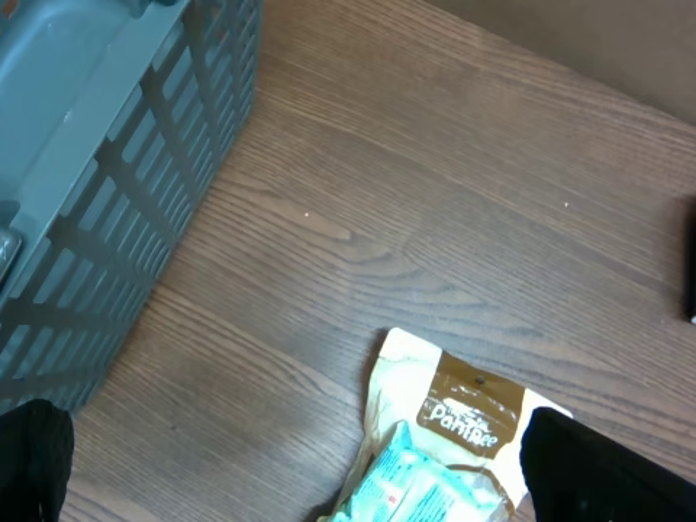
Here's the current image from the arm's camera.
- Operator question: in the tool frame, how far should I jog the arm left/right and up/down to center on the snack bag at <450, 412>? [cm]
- The sideways and vertical offset from the gripper's axis to the snack bag at <450, 412> is 11.9 centimeters right and 18.3 centimeters down.
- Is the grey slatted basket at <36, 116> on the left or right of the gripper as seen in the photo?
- To grasp the grey slatted basket at <36, 116>, the jaws have to slide left.
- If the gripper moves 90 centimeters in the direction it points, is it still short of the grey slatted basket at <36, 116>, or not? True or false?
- false
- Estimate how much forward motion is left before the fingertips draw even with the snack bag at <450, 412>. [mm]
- Projected onto the approach axis, the distance from the fingertips to the snack bag at <450, 412> comes to 195 millimeters.
